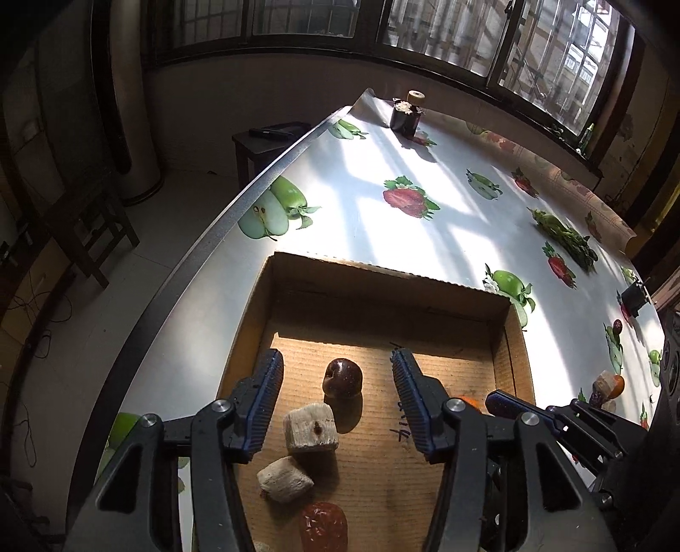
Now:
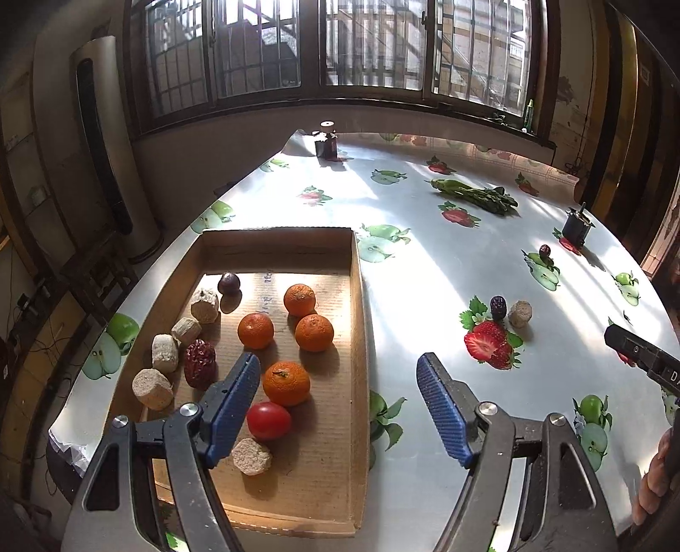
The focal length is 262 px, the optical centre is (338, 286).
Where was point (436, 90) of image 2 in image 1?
[501, 82]
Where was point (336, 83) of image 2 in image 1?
[395, 44]
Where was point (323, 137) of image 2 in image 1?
[407, 108]
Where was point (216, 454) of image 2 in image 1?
on the gripper
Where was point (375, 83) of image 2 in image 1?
[438, 56]
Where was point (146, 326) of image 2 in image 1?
hidden
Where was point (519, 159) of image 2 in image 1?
[594, 199]
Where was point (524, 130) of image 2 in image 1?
[578, 150]
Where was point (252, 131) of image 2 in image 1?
[287, 76]
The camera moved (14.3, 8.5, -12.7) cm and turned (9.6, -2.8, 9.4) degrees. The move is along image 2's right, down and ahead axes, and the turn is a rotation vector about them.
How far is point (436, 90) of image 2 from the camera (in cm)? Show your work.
In image 1: (501, 82)
Lens distortion: too large to triangulate
Depth by eye ≈ 101.7 cm
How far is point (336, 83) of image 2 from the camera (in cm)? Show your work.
In image 1: (395, 44)
Lens distortion: too large to triangulate
Depth by eye ≈ 111.1 cm
